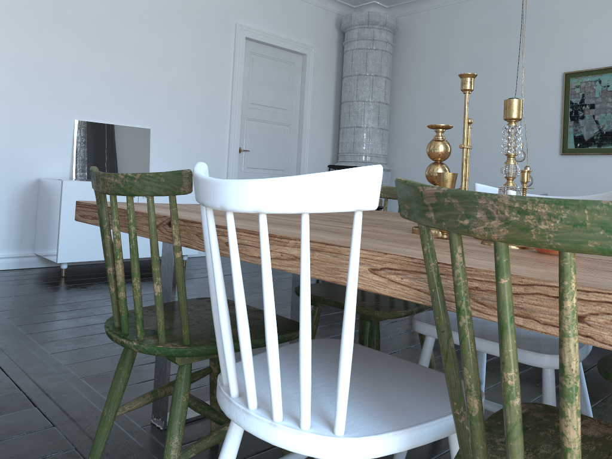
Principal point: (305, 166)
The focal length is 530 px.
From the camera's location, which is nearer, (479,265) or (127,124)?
(479,265)

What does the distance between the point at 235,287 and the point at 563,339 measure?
483 mm

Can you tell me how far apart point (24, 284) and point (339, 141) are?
3.89 metres

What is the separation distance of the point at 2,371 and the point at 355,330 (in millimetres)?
1714

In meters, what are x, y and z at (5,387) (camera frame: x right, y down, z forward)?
(-1.11, 0.81, 1.94)

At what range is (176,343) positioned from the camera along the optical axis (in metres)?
1.16

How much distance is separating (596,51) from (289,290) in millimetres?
3672

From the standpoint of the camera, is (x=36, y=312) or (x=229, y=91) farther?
(x=229, y=91)

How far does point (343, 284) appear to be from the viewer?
821 millimetres

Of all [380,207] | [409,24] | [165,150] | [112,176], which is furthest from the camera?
[409,24]

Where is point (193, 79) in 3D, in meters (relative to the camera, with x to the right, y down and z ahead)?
(-1.13, -0.87, 5.29)

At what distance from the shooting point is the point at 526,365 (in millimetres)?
2508

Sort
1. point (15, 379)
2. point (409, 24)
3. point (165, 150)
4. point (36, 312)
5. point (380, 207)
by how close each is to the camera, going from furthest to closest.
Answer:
1. point (409, 24)
2. point (165, 150)
3. point (380, 207)
4. point (36, 312)
5. point (15, 379)

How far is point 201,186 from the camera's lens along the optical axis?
870 millimetres

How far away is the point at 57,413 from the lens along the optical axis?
5.73ft

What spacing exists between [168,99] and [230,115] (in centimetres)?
73

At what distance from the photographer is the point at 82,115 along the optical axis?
454cm

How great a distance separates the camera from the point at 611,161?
4.84 meters

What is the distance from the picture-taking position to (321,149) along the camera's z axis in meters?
6.56

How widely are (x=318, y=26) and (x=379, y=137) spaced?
156 cm

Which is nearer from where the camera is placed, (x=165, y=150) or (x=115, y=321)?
(x=115, y=321)

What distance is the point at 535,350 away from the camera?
49.6 inches

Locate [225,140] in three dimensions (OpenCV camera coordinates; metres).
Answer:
(-0.86, -0.27, 5.56)
